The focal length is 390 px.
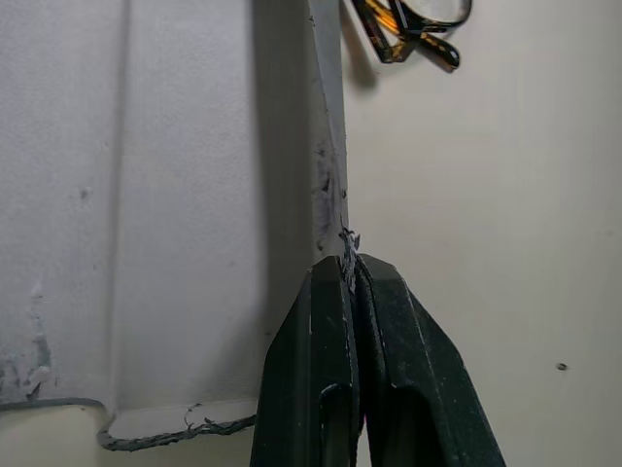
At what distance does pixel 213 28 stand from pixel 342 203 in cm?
8.2

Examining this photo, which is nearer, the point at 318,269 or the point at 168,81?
the point at 318,269

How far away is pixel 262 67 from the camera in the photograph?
0.131 meters

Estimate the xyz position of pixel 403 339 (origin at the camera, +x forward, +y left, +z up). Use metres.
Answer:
(0.065, -0.016, -0.018)

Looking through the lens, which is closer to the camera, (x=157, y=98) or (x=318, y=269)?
(x=318, y=269)

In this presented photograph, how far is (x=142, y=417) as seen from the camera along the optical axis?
0.107 metres

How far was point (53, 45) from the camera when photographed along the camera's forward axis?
13.4 centimetres

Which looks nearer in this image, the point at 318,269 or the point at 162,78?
the point at 318,269

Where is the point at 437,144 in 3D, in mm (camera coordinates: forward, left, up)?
(131, -43, 31)

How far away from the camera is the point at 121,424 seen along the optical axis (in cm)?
10.7

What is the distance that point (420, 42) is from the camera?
0.134m

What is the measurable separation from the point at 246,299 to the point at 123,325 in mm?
37

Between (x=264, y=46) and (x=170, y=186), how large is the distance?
59mm

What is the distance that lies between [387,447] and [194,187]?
0.093 metres

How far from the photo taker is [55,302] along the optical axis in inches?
4.54

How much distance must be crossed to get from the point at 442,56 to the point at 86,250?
13.7 cm

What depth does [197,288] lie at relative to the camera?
11.5 centimetres

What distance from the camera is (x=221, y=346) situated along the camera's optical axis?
11.1cm

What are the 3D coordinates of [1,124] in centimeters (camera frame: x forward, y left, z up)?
(12.8, 10.5, 3.7)

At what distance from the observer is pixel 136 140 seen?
0.127m

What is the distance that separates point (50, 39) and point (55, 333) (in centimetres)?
10.2
